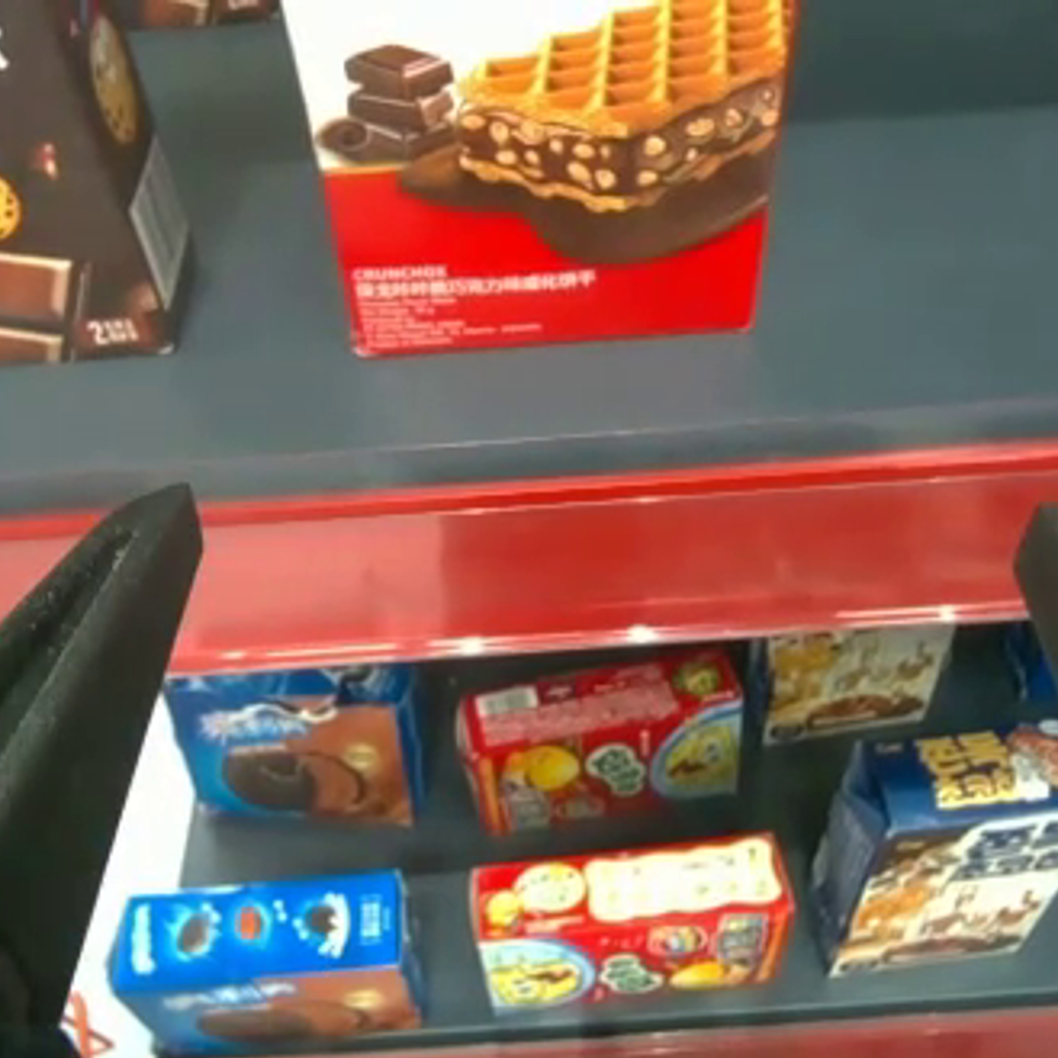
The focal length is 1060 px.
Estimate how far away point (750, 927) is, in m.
0.484
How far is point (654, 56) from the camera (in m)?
0.210
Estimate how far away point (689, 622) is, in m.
0.236
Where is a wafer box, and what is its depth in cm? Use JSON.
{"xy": [548, 130], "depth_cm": 22.1}
